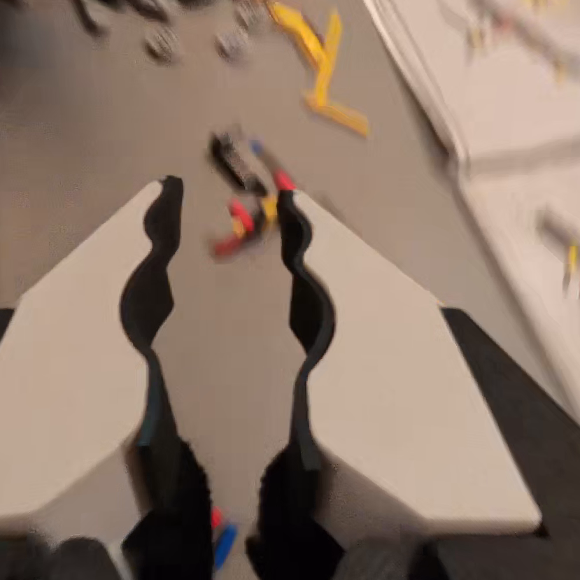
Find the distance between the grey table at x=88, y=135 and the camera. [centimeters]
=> ~27.5 centimeters
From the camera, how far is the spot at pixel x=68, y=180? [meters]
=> ~0.263 meters
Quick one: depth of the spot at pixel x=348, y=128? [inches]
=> ~12.5 inches
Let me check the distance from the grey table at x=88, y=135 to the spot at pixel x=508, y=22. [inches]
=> ~11.2 inches
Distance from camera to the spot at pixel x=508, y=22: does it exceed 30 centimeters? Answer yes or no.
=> yes
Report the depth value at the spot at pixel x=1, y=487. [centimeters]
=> ~6.5 centimeters
